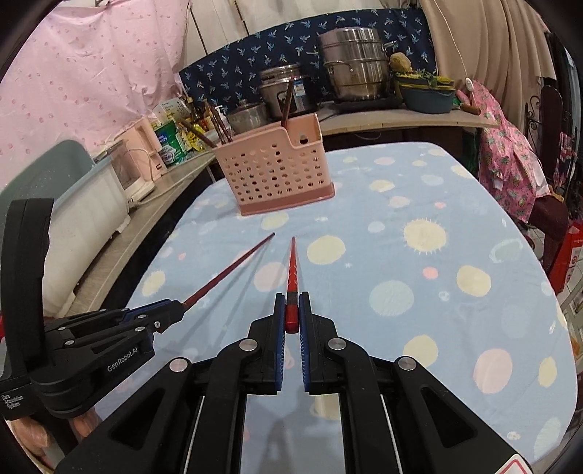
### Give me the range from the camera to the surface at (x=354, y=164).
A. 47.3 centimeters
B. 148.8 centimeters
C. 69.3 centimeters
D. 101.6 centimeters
A

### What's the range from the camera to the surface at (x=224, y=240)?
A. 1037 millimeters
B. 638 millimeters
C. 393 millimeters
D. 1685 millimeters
C

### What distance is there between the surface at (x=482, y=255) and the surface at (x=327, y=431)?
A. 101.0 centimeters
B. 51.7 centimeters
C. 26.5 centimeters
C

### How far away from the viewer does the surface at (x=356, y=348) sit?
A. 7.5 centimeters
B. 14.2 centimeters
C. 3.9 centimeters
A

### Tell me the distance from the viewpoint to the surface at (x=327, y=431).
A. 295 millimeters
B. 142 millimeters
B

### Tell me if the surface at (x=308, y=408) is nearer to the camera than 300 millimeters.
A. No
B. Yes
B

